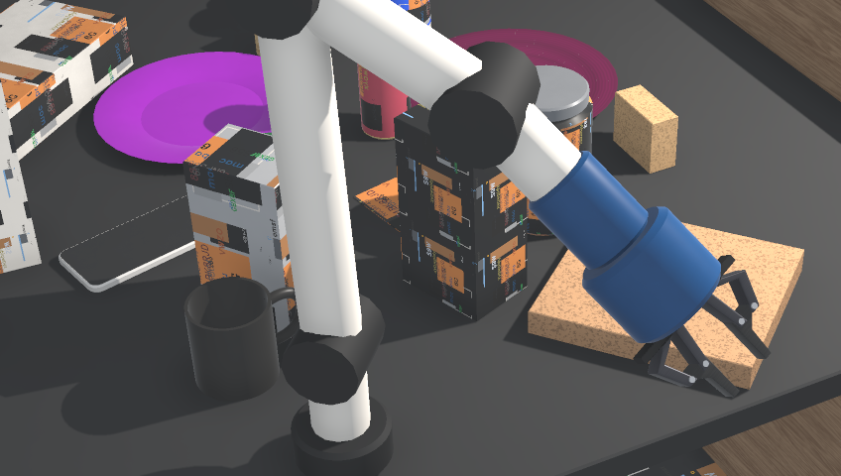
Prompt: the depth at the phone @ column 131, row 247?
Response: 152 cm.

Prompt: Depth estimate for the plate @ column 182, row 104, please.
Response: 174 cm.

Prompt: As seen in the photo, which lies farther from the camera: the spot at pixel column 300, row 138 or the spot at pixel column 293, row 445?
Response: The spot at pixel column 293, row 445.

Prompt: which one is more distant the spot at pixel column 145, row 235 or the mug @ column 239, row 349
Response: The spot at pixel column 145, row 235.

